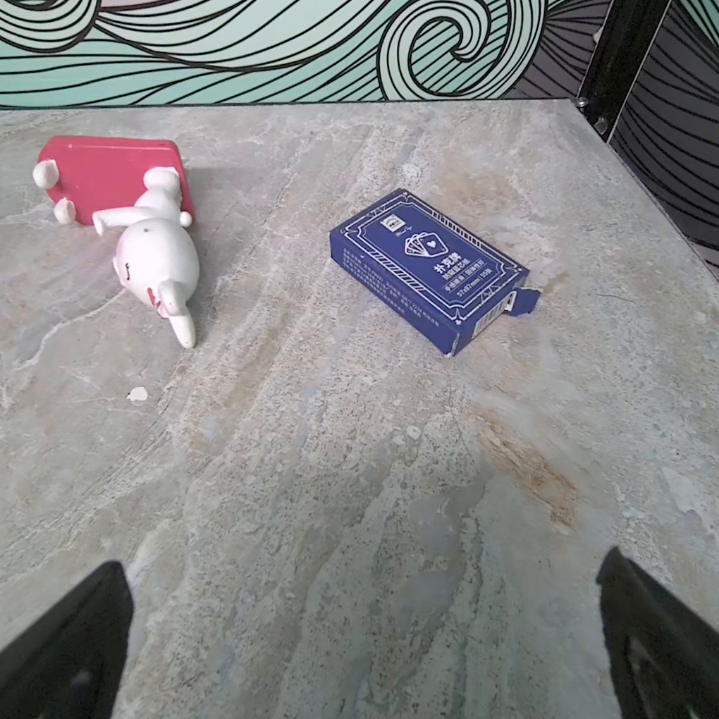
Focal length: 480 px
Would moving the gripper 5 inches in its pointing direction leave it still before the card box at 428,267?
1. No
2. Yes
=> 2
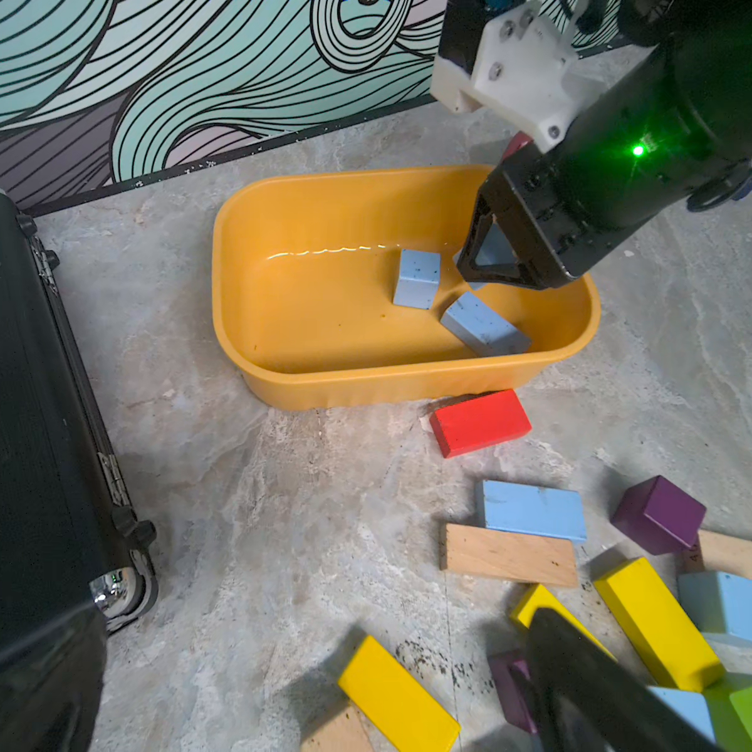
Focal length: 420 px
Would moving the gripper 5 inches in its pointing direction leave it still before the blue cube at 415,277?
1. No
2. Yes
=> 2
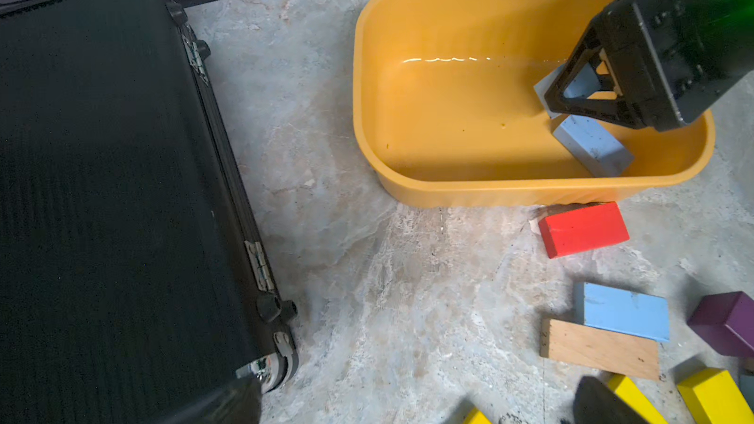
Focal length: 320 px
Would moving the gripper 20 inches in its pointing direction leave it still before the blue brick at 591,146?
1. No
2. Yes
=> 1
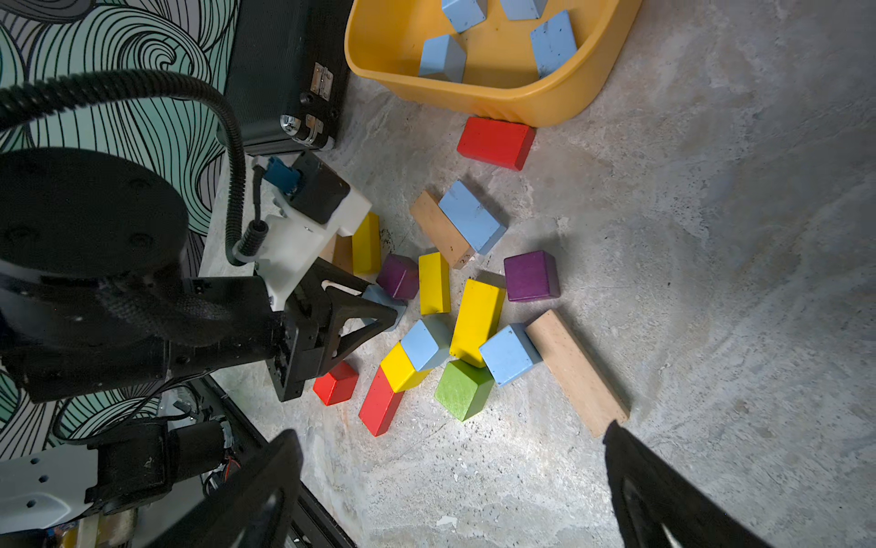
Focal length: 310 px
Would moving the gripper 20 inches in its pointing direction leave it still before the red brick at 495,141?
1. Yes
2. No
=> 2
